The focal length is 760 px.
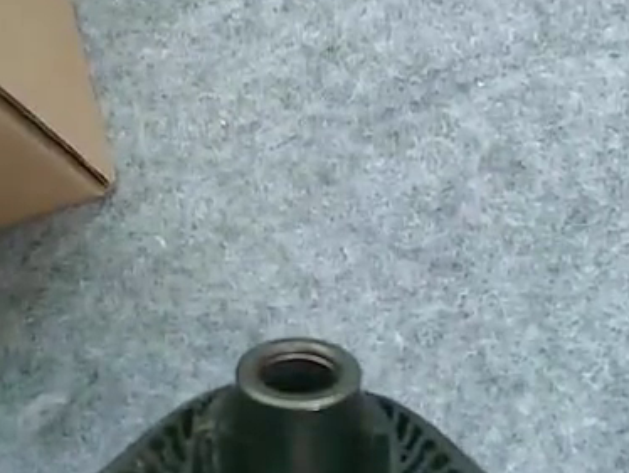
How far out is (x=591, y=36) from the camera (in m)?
0.175

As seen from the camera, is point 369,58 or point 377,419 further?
point 369,58

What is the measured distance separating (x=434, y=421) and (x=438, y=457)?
5.2 cm

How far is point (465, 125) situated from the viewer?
0.174 metres

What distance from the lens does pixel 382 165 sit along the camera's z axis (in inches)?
6.90

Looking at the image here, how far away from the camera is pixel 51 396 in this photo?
175 mm

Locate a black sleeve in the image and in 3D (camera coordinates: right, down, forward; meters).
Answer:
(293,450), at (-0.003, 0.031, 0.110)

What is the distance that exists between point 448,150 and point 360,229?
27 millimetres

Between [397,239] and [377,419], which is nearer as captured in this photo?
[377,419]

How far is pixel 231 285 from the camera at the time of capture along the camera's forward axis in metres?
0.174

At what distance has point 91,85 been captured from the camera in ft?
0.639

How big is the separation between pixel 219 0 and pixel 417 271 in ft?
0.284

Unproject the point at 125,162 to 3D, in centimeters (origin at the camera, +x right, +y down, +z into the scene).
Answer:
(-4.5, -1.8, 18.9)

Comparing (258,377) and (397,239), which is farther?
(397,239)

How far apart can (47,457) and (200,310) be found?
0.046 m

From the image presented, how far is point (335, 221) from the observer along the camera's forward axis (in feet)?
0.570

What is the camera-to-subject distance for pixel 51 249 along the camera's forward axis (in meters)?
0.186

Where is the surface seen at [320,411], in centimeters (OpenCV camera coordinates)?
(0.1, 2.5, 10.8)
